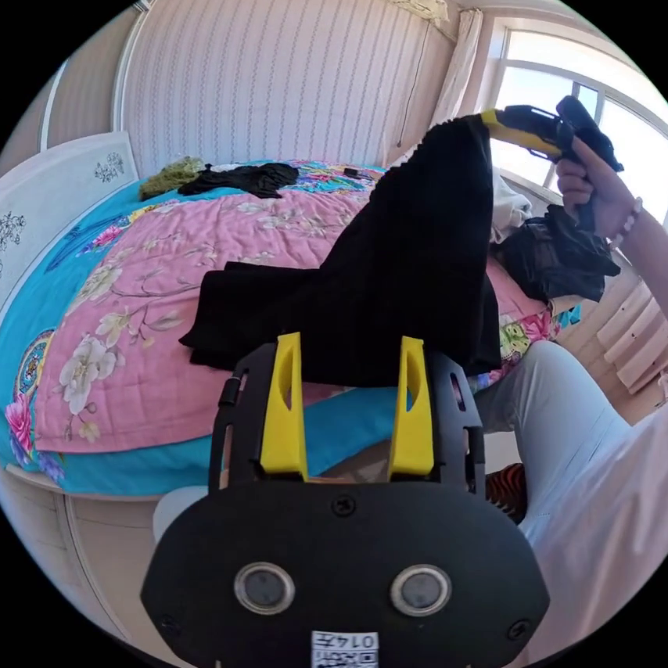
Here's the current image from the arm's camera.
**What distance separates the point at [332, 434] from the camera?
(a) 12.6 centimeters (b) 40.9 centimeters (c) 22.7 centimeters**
(c)

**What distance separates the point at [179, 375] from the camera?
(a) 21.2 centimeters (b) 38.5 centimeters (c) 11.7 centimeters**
(a)

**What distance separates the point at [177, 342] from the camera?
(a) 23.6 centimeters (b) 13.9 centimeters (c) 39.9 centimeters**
(a)

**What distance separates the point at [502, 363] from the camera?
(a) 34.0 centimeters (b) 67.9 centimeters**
(a)

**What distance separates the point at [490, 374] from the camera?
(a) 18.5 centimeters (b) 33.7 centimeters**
(b)

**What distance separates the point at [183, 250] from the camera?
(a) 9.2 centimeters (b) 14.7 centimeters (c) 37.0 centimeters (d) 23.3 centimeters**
(c)

